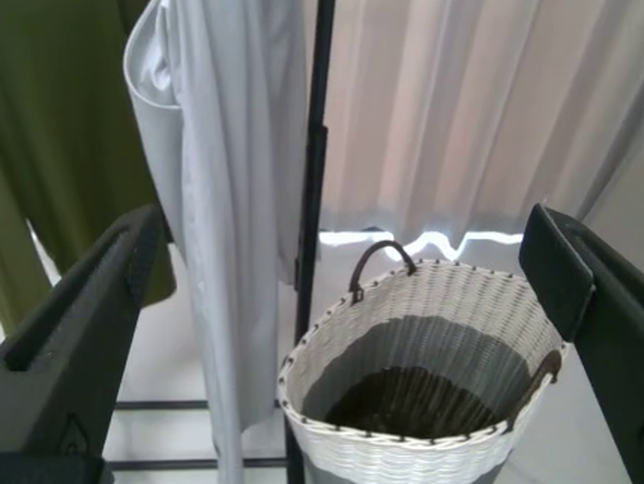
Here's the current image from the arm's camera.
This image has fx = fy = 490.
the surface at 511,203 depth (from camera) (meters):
1.75
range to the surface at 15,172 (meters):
0.52
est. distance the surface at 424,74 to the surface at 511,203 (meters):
0.64
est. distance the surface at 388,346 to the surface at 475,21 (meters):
0.87
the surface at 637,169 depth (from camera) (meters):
1.29
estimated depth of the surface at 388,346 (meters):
1.02
